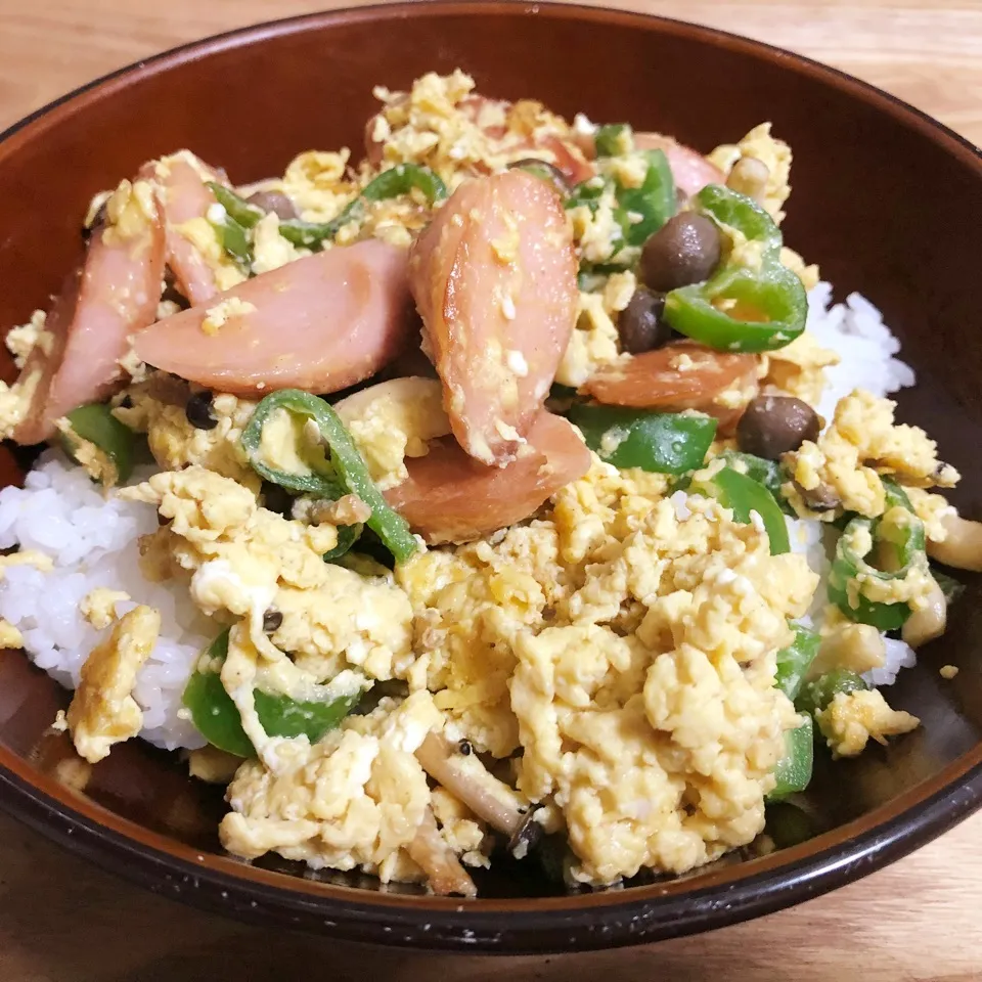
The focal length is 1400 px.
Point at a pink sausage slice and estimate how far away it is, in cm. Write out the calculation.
Position in the image: (496, 306)
Endpoints: (490, 463), (500, 173)
Apparent size = sqrt((500 - 490)^2 + (463 - 173)^2) = 290 px
Actual size: about 4.4 cm
Depth = focal length * actual size / apparent size = 1400 * 4.4 / 290 = 21.2 cm
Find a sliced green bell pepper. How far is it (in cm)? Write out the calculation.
Position in the image: (267, 710)
Endpoints: (183, 698), (339, 722)
Apparent size = sqrt((339 - 183)^2 + (722 - 698)^2) = 158 px
Actual size: about 2.2 cm
Depth = focal length * actual size / apparent size = 1400 * 2.2 / 158 = 19.5 cm
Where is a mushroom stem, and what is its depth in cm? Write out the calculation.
Position in the image: (471, 785)
Endpoints: (422, 743), (521, 827)
Apparent size = sqrt((521 - 422)^2 + (827 - 743)^2) = 130 px
Actual size: about 1.8 cm
Depth = focal length * actual size / apparent size = 1400 * 1.8 / 130 = 19.4 cm
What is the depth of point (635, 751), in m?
0.182
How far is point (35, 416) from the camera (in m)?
0.231
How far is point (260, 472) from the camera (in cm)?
20.0
